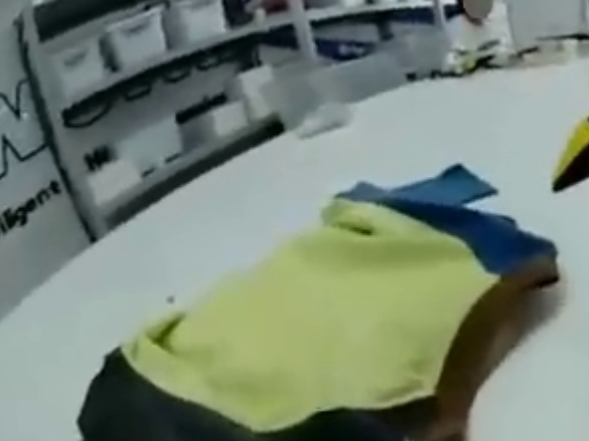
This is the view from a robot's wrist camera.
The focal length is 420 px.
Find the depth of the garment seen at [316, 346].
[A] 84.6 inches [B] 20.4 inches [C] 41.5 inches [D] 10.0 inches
D
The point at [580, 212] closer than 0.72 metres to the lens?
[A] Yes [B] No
A
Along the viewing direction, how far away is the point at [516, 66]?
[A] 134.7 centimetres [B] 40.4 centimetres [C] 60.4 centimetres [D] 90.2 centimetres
A
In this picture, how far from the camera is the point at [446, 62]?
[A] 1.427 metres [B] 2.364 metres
A
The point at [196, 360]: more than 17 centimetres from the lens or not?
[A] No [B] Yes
B
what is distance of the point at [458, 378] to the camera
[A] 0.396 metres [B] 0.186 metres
B
